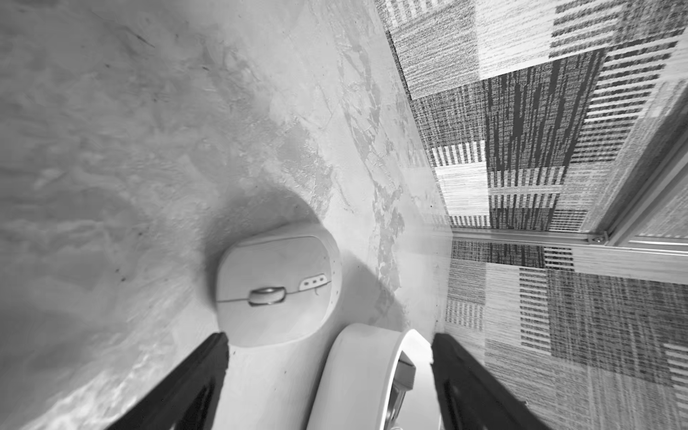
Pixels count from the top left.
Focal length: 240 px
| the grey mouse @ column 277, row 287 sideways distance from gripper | Left: 29 mm |
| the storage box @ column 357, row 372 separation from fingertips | 112 mm |
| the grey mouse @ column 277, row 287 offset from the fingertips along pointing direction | 32 mm |
